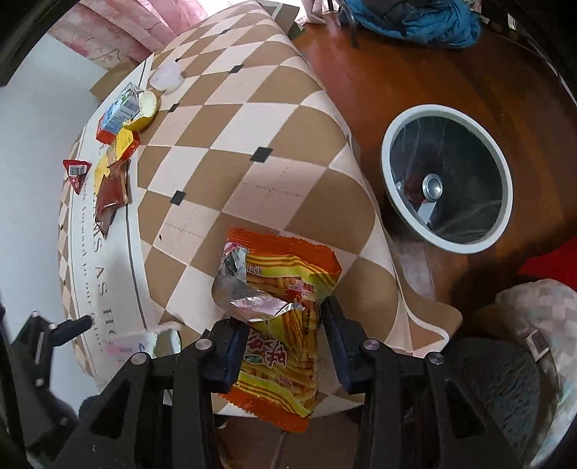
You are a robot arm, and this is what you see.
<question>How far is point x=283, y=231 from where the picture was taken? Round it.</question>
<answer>6 inches.</answer>
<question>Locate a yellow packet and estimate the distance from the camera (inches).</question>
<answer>x=119, y=152, 8 inches</answer>
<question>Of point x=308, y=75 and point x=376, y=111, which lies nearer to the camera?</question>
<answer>Point x=308, y=75.</answer>
